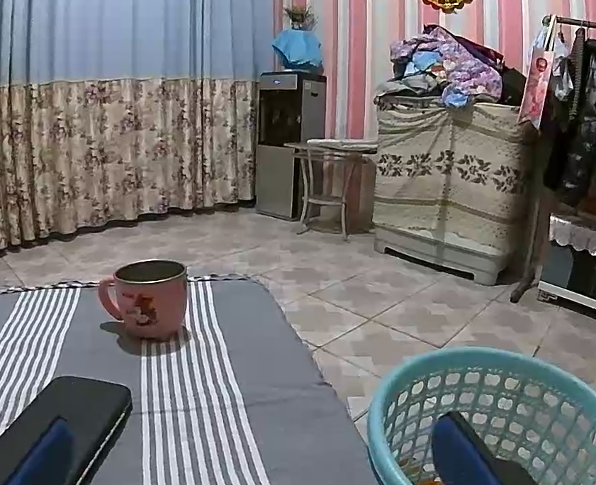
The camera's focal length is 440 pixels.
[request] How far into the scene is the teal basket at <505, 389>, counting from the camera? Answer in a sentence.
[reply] The teal basket at <505, 389> is at a depth of 40.0 cm.
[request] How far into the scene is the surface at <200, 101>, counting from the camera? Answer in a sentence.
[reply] The surface at <200, 101> is at a depth of 281.8 cm.
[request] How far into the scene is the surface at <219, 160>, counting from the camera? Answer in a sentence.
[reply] The surface at <219, 160> is at a depth of 304.0 cm.
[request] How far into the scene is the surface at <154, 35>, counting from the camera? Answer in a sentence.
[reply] The surface at <154, 35> is at a depth of 246.9 cm.
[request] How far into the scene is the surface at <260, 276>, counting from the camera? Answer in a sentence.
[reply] The surface at <260, 276> is at a depth of 195.9 cm.
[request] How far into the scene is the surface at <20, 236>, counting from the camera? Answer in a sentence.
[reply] The surface at <20, 236> is at a depth of 214.6 cm.
